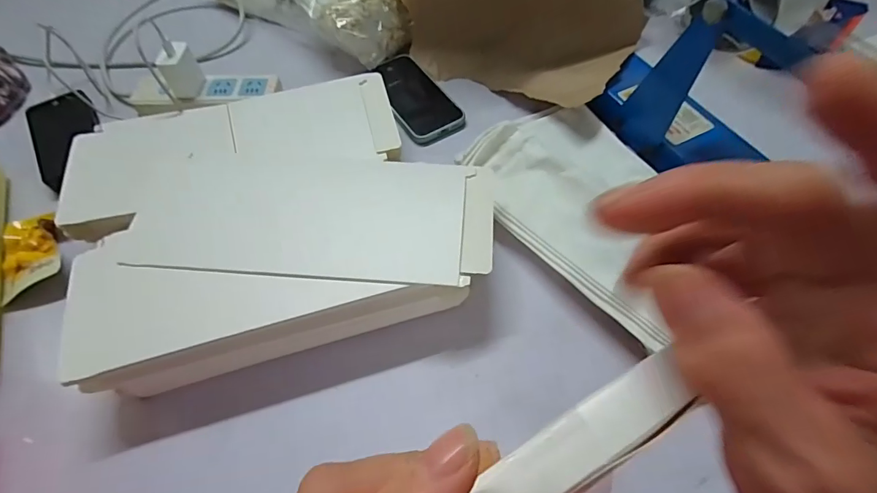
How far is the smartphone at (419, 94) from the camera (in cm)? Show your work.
Opposite edges: (389, 59), (445, 137)
Physical size across the view ≈ 13.0 cm
Size in the image = sqrt((445 - 389)^2 + (137 - 59)^2) = 96 px
Focal length ≈ 440 px
Distance = focal length * physical size / size in the image = 440 * 13.0 / 96 = 59.6 cm
